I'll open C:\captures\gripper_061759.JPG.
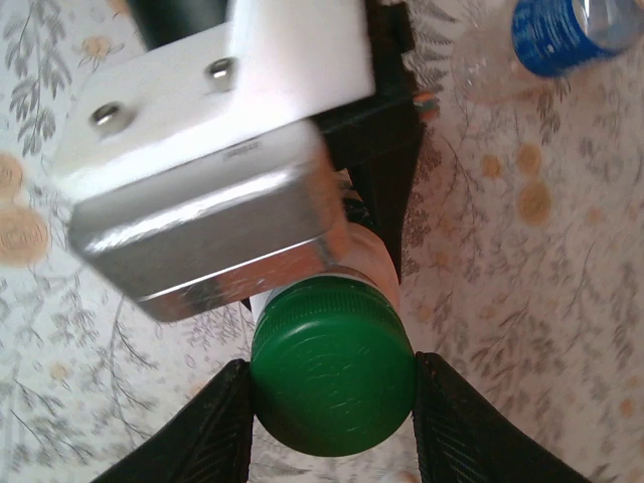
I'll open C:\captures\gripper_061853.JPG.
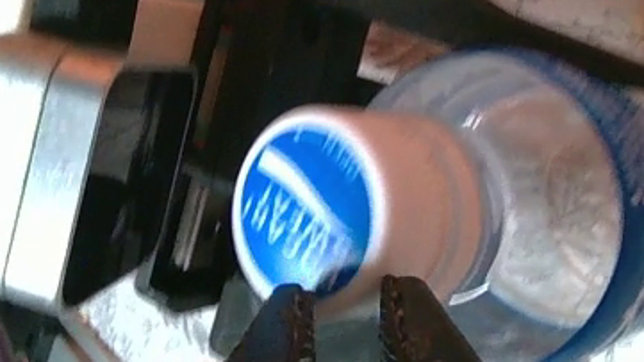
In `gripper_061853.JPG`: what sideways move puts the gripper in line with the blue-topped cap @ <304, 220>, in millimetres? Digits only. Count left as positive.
6

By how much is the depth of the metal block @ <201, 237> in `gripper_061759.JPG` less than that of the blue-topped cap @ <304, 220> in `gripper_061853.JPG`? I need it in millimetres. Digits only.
37

